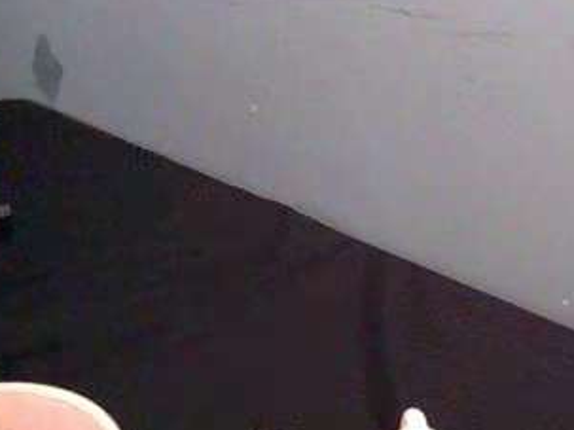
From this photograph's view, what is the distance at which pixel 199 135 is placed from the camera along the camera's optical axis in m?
0.681

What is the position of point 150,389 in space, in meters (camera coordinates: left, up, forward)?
(0.074, -0.097, 0.425)

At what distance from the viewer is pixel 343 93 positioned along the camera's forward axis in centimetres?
53.1

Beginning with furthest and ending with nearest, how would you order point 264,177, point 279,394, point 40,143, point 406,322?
point 40,143
point 264,177
point 406,322
point 279,394

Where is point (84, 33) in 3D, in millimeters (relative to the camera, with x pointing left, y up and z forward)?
(193, 176, 760)

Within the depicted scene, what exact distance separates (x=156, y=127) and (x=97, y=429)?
1.505 ft

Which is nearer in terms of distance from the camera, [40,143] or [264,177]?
[264,177]

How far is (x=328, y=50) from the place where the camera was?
52.8 cm

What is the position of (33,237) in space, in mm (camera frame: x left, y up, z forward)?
(191, -18, 598)

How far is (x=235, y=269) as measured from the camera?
531 millimetres

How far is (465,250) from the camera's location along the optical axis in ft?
1.635

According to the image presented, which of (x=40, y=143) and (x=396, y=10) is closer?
(x=396, y=10)

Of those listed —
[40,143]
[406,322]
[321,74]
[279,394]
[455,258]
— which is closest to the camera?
[279,394]

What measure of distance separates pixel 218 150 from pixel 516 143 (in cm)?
30.0

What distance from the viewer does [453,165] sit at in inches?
18.95

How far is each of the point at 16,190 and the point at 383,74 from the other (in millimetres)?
355

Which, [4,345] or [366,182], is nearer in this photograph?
[4,345]

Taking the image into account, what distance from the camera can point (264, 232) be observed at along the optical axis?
1.892ft

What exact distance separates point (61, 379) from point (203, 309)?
0.095 metres

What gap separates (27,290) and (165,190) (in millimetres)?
162

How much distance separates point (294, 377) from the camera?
422 mm

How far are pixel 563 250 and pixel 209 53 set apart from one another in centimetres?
33.6

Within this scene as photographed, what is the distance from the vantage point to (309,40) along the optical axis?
0.538 m
